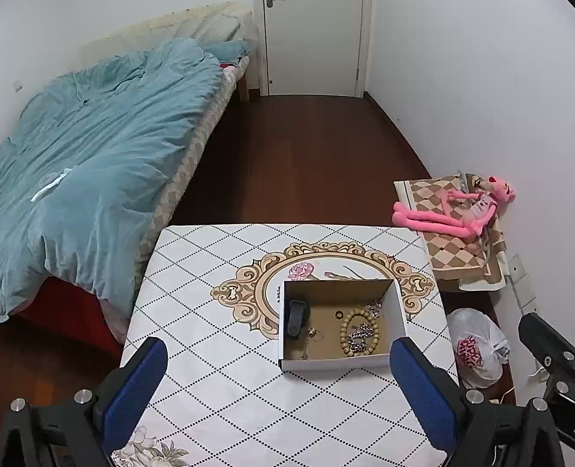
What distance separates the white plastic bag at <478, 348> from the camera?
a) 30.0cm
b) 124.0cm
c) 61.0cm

c) 61.0cm

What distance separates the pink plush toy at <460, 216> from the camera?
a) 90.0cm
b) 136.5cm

a) 90.0cm

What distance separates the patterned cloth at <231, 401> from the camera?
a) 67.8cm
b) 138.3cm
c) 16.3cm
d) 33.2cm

d) 33.2cm

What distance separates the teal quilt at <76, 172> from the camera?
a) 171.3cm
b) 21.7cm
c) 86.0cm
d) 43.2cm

d) 43.2cm

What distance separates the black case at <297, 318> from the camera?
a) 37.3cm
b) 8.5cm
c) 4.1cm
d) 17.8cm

a) 37.3cm

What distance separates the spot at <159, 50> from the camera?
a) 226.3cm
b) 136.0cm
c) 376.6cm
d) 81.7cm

b) 136.0cm

